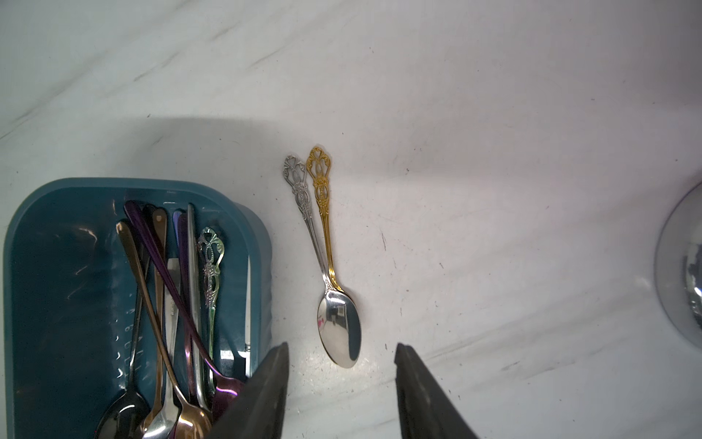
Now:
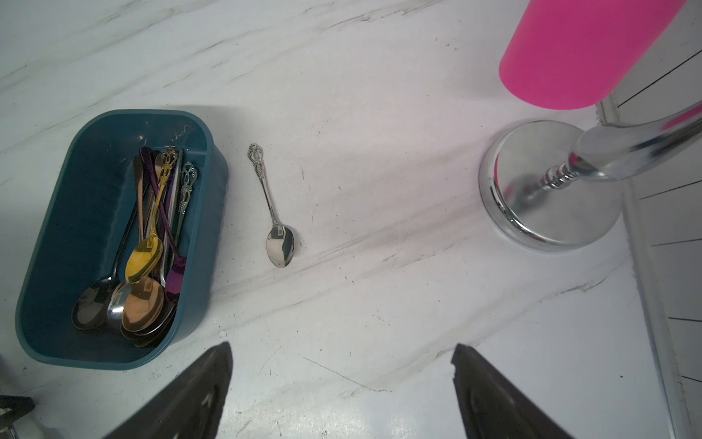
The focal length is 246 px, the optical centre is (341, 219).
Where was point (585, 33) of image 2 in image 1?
out of view
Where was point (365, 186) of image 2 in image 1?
[480, 262]
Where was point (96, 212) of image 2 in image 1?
[85, 320]
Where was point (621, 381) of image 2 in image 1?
out of view
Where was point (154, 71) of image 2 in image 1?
[111, 46]
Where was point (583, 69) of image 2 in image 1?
out of view
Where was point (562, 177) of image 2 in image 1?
out of view
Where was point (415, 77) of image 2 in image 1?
[574, 61]
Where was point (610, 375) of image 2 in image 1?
out of view
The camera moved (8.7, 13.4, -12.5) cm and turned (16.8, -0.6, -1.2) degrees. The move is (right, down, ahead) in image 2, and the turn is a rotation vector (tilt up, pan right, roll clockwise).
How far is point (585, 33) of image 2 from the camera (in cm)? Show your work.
Same point in image 1: out of view, so can't triangulate
Depth by eye ~ 15.4 cm
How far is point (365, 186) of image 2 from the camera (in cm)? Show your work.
Same point in image 1: (480, 262)
Lens distortion: small
Corrected for the turn = (480, 262) rotated by (-16.8, 0.6, 1.2) degrees = (496, 347)
Disparity in y = 347 - 186 = 161 px
Pixels from centre = 347 - 219 = 128 px
Depth = (focal length * move down - pixels from centre * move ahead) / disparity = (246 * 13.4 - 128 * (-12.5)) / 161 = (3296.4 - (-1600)) / 161 = 4896.4 / 161 = 30.4 cm
